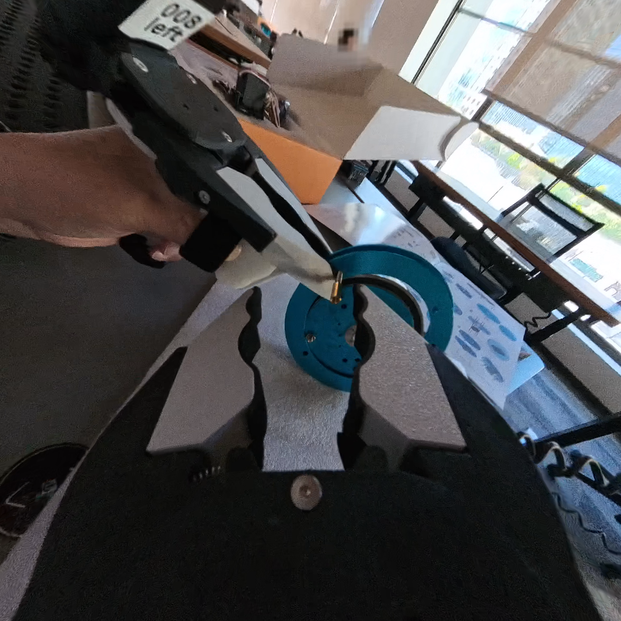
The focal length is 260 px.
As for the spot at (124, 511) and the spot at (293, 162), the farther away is the spot at (293, 162).
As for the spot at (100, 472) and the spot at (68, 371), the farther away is the spot at (68, 371).
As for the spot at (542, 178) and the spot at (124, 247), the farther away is the spot at (542, 178).
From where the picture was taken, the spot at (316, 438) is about 183 millimeters away.
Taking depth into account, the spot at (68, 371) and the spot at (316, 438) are 154 millimeters apart.
